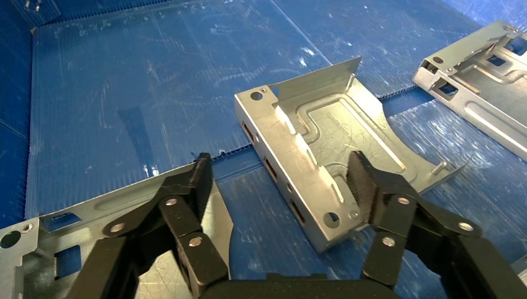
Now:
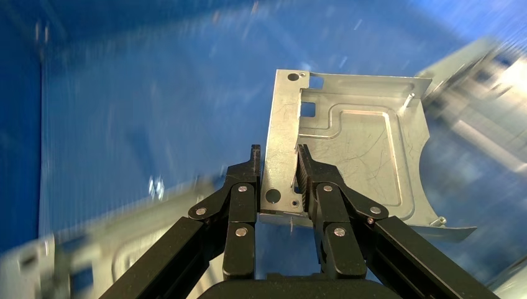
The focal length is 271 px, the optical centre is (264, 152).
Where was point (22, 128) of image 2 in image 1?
[10, 102]
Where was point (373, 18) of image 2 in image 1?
[380, 1]
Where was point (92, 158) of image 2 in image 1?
[84, 136]
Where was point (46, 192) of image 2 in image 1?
[35, 170]
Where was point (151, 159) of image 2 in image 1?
[145, 139]
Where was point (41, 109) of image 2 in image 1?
[31, 85]
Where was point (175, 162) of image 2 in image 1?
[170, 142]
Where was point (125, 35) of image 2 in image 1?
[122, 12]
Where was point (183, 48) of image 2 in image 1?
[182, 27]
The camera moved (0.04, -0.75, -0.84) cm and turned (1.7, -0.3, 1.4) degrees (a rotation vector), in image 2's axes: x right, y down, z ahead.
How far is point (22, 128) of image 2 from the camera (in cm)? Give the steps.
In image 1: (10, 102)
Lens distortion: small
With the camera's turn undone = (10, 102) rotated by (-1.7, 0.3, -1.4) degrees = (13, 117)
Parallax in y = 117 - 128 = -11 px
Pixels from centre = 117 - 152 = -35 px
Depth = (focal length * move down - pixels from centre * move ahead) / parallax = (271 * (-0.75) - (-35) * (-0.84)) / (-11) = (-203.25 - 29.4) / (-11) = -232.65 / (-11) = 21.2 cm
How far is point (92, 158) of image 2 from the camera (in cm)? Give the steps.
In image 1: (84, 136)
Lens distortion: small
With the camera's turn undone = (84, 136) rotated by (-1.7, 0.3, -1.4) degrees = (86, 148)
Parallax in y = 148 - 158 = -10 px
Pixels from centre = 148 - 152 = -4 px
Depth = (focal length * move down - pixels from centre * move ahead) / parallax = (271 * (-0.75) - (-4) * (-0.84)) / (-10) = (-203.25 - 3.36) / (-10) = -206.61 / (-10) = 20.7 cm
